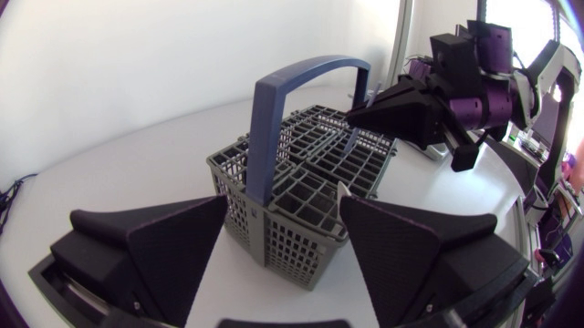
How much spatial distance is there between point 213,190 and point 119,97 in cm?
37.9

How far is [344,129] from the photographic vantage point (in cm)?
26.6

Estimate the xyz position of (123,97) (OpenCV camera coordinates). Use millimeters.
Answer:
(-416, -132, 409)

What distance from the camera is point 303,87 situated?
0.855 m

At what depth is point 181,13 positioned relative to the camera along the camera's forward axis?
1.332 feet

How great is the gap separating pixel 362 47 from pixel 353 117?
105.4cm

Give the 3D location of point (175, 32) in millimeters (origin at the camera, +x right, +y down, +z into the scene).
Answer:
(-282, -306, 426)

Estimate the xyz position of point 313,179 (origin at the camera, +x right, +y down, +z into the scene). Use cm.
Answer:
(2.7, 2.7, 18.2)

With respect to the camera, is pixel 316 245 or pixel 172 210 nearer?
pixel 172 210

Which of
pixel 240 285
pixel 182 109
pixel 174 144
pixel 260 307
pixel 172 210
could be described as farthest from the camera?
pixel 182 109

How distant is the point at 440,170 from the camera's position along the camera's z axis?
15.84 inches

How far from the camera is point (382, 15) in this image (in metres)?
0.995

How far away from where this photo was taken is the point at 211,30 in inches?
19.28

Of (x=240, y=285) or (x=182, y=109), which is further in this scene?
(x=182, y=109)

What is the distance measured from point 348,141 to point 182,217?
0.212m

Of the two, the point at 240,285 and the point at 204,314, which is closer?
the point at 204,314

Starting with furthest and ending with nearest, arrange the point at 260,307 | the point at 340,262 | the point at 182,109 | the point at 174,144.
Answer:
the point at 182,109 > the point at 174,144 > the point at 340,262 > the point at 260,307

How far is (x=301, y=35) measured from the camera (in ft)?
2.320

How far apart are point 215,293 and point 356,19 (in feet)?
3.809

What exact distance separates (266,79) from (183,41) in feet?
1.609

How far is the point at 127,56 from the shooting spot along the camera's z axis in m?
0.367

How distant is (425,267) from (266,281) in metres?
0.206

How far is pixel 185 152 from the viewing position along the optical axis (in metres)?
0.400
